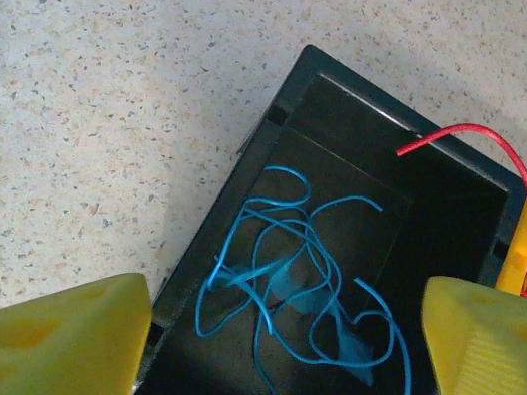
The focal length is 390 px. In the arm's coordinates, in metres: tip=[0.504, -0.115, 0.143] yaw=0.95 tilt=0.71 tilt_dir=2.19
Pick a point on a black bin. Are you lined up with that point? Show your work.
Black bin: pixel (452, 204)
Spot straight below the gripper: (224, 258)
Error right in the picture ≈ 0.113 m
Error up in the picture ≈ 0.029 m
Picture right, in the arm's axes = (cos(yaw), sin(yaw)) = (cos(0.95), sin(0.95)) = (0.582, 0.813)
Picture up, in the arm's axes = (-sin(yaw), cos(yaw)) = (-0.813, 0.582)
Move = error right × picture right + error up × picture up = 0.113 × (0.582, 0.813) + 0.029 × (-0.813, 0.582) = (0.042, 0.109) m
New position = tip + move = (0.504, -0.115) + (0.042, 0.109) = (0.546, -0.006) m
Length of the move = √(0.042² + 0.109²) = 0.117 m
Lined up (within 0.02 m)? 0.117 ≥ 0.02, so no
